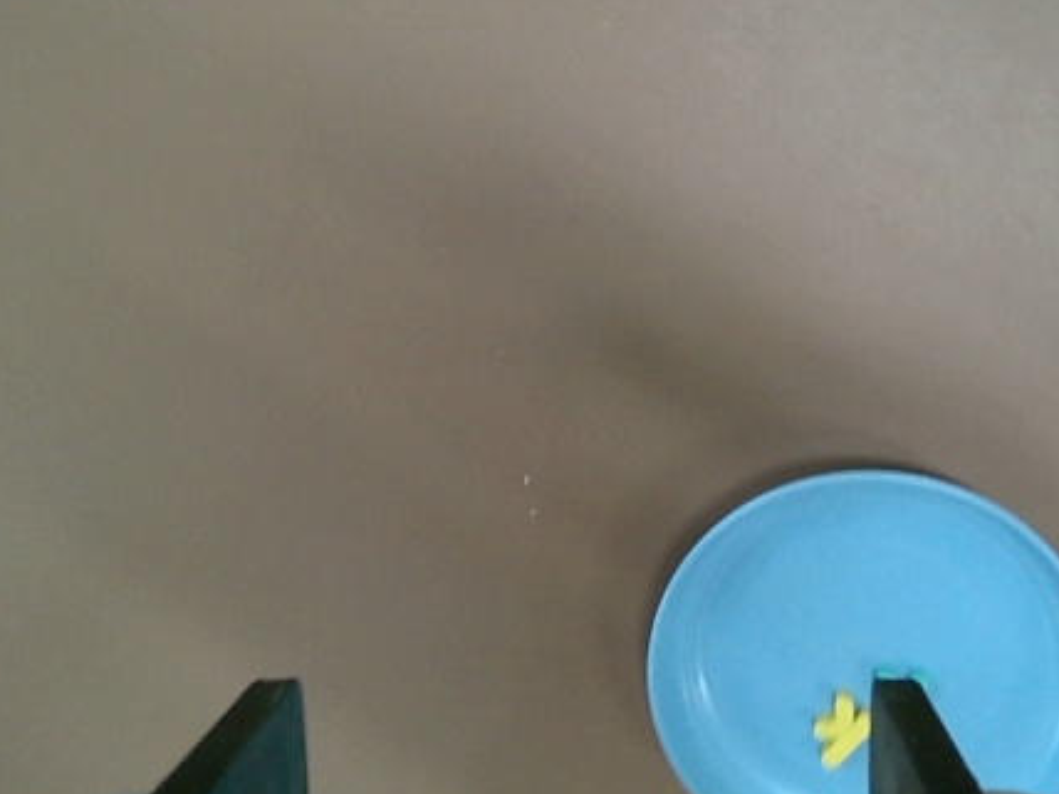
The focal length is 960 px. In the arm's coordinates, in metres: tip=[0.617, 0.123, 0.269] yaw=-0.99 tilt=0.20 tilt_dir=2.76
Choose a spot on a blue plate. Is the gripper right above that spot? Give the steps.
Blue plate: pixel (941, 587)
Going straight down, the gripper lands at: (730, 353)
Gap right in the image ≈ 0.094 m
Gap up in the image ≈ -0.103 m
Image right, in the arm's axes = (cos(yaw), sin(yaw)) = (cos(-0.99), sin(-0.99)) = (0.549, -0.836)
Image up, in the arm's axes = (-sin(yaw), cos(yaw)) = (0.836, 0.549)
Move = gap right × image right + gap up × image up = 0.094 × (0.549, -0.836) + (-0.103) × (0.836, 0.549) = (-0.035, -0.135) m
Target = tip + move = (0.617, 0.123) + (-0.035, -0.135) = (0.582, -0.012) m
Length of the move = √((-0.035)² + (-0.135)²) = 0.139 m
Lined up (within 0.02 m)? 0.139 ≥ 0.02, so no
